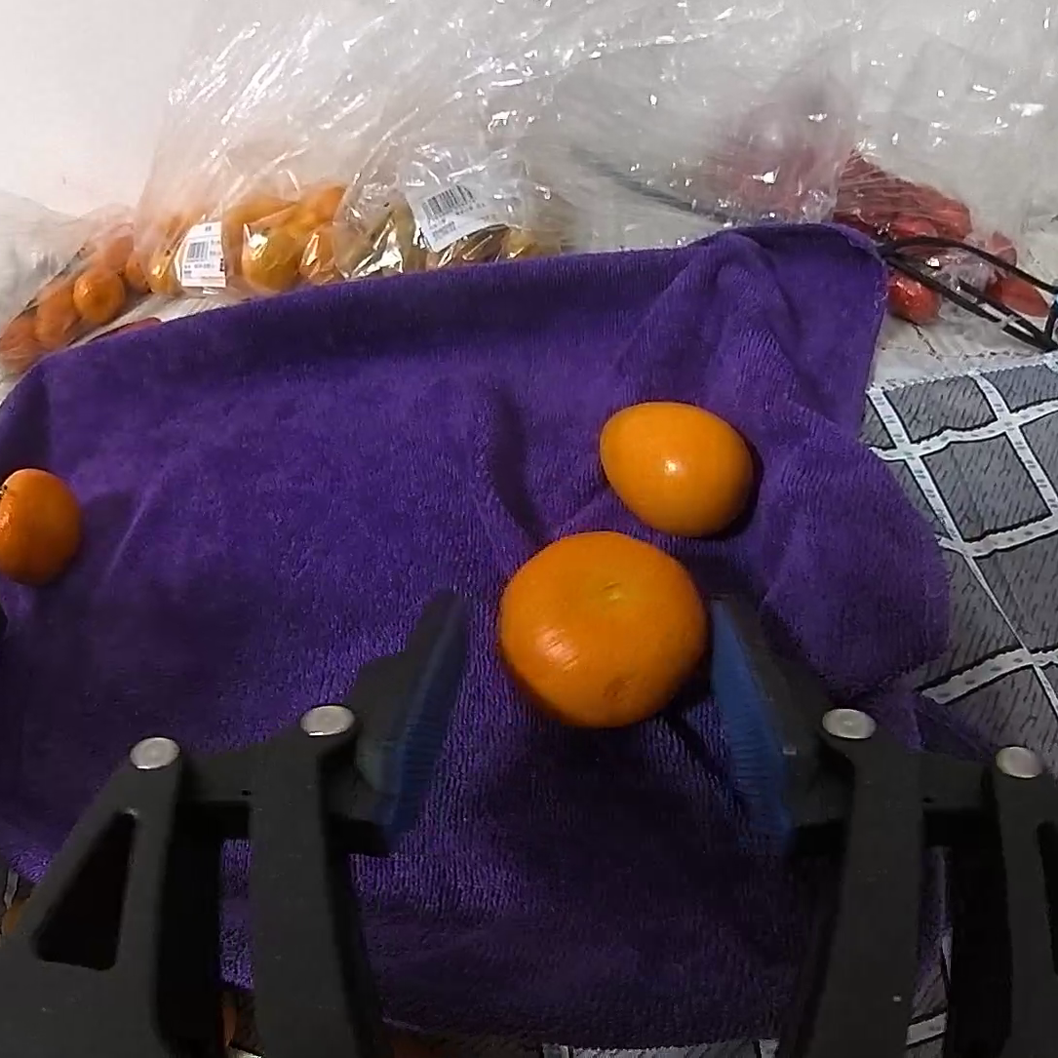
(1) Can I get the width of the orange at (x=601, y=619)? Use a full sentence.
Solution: The estimated width of the orange at (x=601, y=619) is 3.7 cm.
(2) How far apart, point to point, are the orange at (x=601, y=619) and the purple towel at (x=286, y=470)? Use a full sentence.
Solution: The Euclidean distance from the orange at (x=601, y=619) to the purple towel at (x=286, y=470) measures 13.3 cm.
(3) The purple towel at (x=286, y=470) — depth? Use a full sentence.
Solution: From the lens, the purple towel at (x=286, y=470) is about 18.1 cm away.
